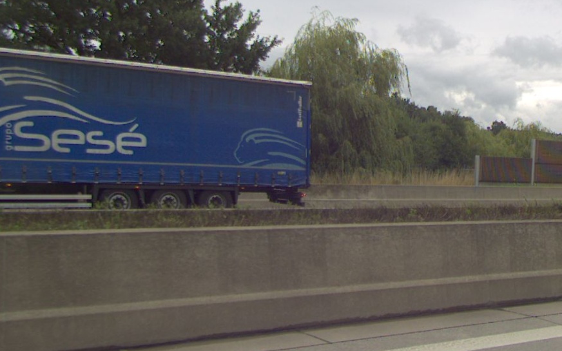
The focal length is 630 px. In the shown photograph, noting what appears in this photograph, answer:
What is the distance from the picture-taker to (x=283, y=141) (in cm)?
1916

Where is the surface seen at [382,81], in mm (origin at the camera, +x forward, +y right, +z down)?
(40203, 6548, -5815)

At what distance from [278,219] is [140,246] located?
64.8 inches

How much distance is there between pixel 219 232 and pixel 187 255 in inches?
14.0

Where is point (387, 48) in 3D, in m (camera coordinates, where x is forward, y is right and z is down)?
(41.02, 7.04, -8.00)

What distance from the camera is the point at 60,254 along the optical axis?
559 centimetres

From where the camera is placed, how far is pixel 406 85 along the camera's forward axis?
4118 cm

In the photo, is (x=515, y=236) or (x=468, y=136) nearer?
(x=515, y=236)

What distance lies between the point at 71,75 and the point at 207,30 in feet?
48.0

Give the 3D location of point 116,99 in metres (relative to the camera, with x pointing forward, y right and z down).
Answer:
(17.28, -4.20, -1.91)

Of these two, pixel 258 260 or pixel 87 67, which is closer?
pixel 258 260

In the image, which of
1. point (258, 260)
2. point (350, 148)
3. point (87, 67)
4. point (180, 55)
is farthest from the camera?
point (180, 55)

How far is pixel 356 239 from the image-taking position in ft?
22.1

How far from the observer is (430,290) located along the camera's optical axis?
23.0ft

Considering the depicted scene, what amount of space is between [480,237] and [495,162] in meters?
27.0

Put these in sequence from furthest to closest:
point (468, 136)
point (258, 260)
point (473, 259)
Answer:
point (468, 136), point (473, 259), point (258, 260)

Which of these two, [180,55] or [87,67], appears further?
[180,55]

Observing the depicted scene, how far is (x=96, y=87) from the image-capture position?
1710cm

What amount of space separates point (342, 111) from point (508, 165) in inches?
664

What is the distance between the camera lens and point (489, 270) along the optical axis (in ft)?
24.3

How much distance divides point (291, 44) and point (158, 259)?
108 feet

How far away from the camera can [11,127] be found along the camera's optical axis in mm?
16324

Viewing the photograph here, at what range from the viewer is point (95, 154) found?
56.0 feet
